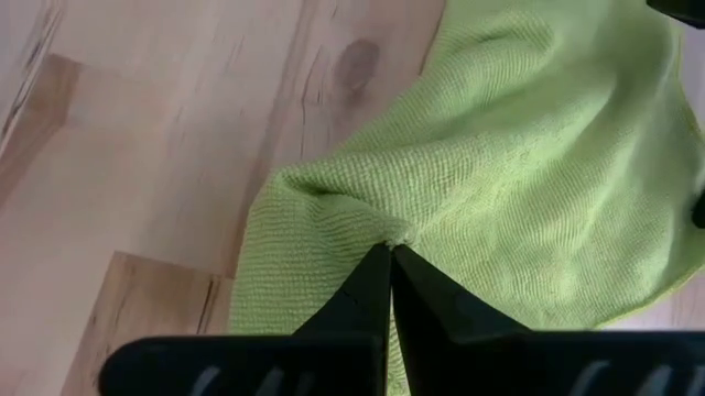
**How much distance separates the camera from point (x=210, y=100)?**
Somewhere near 14.0 centimeters.

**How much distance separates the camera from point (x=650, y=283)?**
Somewhere near 17.8 centimeters.

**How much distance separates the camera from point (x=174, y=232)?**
Somewhere near 13.2 centimeters.

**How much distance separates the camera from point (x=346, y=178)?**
Somewhere near 12.0 centimeters.

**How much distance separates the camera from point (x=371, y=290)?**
Somewhere near 7.3 centimeters.

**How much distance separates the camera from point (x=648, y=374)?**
Somewhere near 3.5 centimeters.

